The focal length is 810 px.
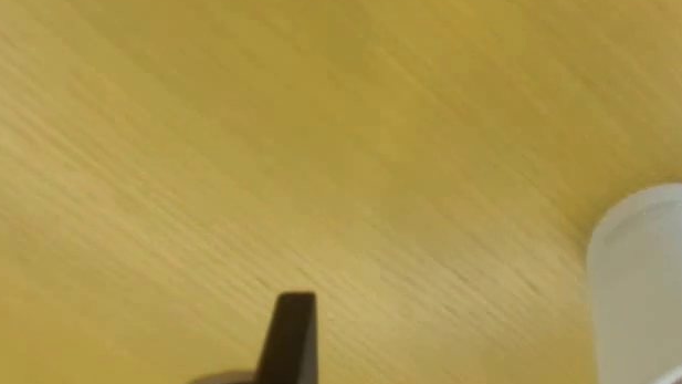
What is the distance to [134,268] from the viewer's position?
33.0cm

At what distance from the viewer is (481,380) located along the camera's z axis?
1.119ft

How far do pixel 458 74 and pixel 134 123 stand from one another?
0.119 meters

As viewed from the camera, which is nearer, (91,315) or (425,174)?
(425,174)

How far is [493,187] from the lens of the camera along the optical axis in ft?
0.982

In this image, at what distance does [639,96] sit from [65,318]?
0.244 meters

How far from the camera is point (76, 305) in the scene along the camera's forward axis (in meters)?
0.341

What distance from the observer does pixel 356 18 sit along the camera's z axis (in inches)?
10.83

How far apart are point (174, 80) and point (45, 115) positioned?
51mm

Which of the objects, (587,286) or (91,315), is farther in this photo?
(91,315)

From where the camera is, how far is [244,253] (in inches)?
12.68

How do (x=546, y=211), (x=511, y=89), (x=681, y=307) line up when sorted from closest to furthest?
(x=681, y=307), (x=511, y=89), (x=546, y=211)

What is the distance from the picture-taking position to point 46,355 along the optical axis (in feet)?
1.163

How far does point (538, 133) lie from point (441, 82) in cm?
4.0

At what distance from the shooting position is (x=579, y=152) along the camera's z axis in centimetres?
29.0

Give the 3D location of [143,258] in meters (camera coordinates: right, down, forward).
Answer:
(-0.079, 0.027, 0.328)

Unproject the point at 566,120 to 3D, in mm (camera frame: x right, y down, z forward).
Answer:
(80, -25, 284)

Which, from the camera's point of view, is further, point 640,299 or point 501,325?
point 501,325

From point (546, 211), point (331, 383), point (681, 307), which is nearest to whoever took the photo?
point (681, 307)

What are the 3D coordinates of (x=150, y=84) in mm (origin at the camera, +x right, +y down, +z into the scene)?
(-67, -38, 293)

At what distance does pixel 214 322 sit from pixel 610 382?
0.171 meters

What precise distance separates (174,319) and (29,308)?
0.061 m

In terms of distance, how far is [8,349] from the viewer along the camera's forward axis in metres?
0.355
